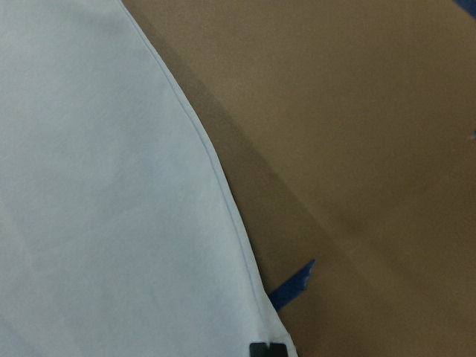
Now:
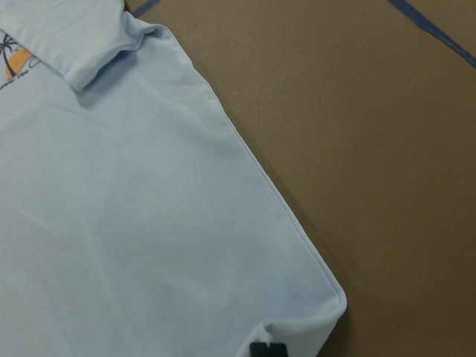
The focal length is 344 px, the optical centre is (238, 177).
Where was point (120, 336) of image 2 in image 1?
[1, 225]
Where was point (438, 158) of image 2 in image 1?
[329, 14]
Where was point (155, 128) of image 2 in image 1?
[37, 11]
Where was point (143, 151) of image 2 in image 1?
[25, 36]
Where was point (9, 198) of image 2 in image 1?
out of view
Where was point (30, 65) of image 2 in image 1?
out of view
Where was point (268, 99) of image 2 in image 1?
out of view
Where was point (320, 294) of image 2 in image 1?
[206, 160]
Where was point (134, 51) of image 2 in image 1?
out of view
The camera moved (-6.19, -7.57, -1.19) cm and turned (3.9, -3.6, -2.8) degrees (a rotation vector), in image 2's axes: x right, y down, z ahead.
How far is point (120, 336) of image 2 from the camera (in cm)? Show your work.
In image 1: (1, 225)
Lens distortion: small
Without the rotation = (1, 225) rotated by (-3.9, 3.6, 2.8) degrees = (27, 236)
Parallax in y = 236 - 336 = -100 px
Pixels from centre = 236 - 177 = 59 px
Depth = (focal length * move down - pixels from centre * move ahead) / parallax = (344 * (-7.57) - 59 * (-1.19)) / (-100) = (-2604.08 - (-70.21)) / (-100) = -2533.87 / (-100) = 25.3 cm
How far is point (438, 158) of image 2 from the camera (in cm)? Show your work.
In image 1: (329, 14)
Lens distortion: small
Without the rotation = (329, 14) rotated by (-3.9, 3.6, 2.8) degrees = (357, 44)
Parallax in y = 44 - 158 = -114 px
Pixels from centre = 44 - 177 = -133 px
Depth = (focal length * move down - pixels from centre * move ahead) / parallax = (344 * (-7.57) - (-133) * (-1.19)) / (-114) = (-2604.08 - 158.27) / (-114) = -2762.35 / (-114) = 24.2 cm
